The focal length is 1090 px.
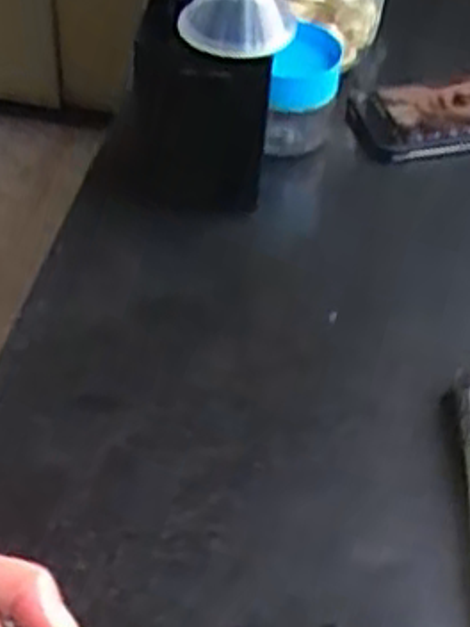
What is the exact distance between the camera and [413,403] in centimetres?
64.1

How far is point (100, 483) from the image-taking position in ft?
1.961

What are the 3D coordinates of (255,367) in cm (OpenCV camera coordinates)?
(1.3, 3.3, 66.6)

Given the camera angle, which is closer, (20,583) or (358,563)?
(20,583)

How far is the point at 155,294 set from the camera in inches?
27.86

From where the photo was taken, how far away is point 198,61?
0.704 m

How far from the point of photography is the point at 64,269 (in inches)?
28.17

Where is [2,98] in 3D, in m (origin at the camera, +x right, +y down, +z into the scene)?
(-0.513, -0.473, 2.424)

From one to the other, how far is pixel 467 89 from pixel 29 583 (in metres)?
0.594

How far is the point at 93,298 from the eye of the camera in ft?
2.318

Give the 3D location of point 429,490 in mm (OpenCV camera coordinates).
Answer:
(108, 98, 601)

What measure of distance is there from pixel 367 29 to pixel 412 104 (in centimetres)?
7.1

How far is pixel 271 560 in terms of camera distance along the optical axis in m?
0.554

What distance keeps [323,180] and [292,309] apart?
181 mm

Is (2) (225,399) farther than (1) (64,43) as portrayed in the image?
No

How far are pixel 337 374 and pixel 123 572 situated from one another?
0.182 m

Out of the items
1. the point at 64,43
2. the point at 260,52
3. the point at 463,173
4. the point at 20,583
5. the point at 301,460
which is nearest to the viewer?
the point at 20,583

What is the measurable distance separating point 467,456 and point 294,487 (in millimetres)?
98

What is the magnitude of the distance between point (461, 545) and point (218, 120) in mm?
336

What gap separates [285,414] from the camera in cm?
63.9

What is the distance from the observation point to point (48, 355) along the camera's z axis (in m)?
0.669

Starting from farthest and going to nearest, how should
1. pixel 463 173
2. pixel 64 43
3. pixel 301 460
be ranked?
pixel 64 43 > pixel 463 173 > pixel 301 460

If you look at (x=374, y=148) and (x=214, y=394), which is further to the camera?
(x=374, y=148)
